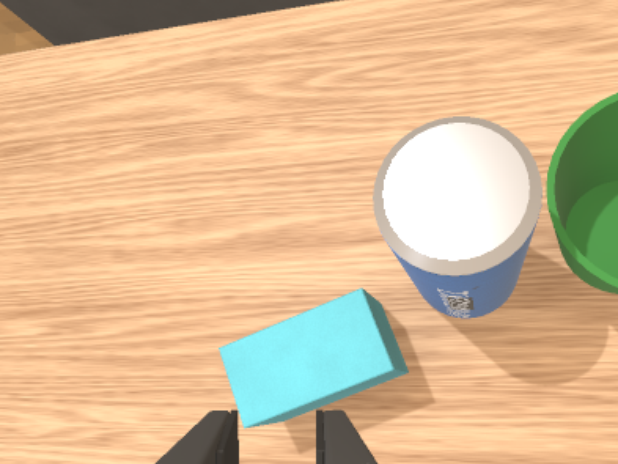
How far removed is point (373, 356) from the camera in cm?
26.1

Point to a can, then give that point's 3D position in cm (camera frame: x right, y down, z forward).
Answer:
[459, 211], at (4.7, -0.6, 18.9)

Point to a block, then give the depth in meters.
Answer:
(312,359), 0.268 meters

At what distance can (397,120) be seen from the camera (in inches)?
13.66

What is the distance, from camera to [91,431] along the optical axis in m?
0.352

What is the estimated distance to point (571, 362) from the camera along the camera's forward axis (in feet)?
0.955

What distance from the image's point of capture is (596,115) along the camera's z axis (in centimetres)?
24.5
